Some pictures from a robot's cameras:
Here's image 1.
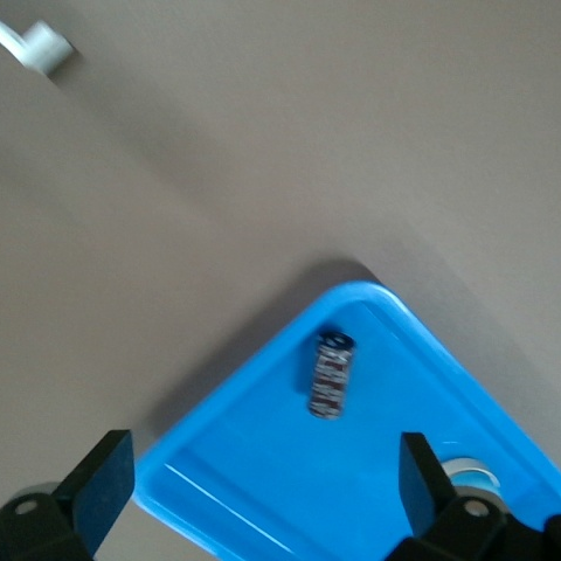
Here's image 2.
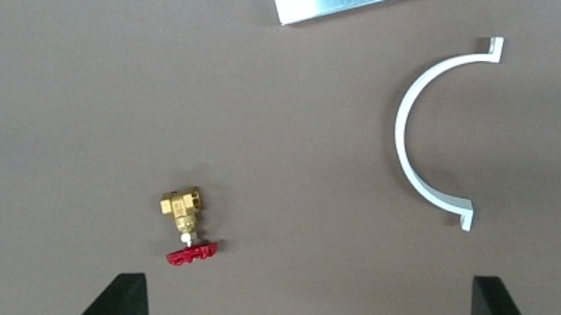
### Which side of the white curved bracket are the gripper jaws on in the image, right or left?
left

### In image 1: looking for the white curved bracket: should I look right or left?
left

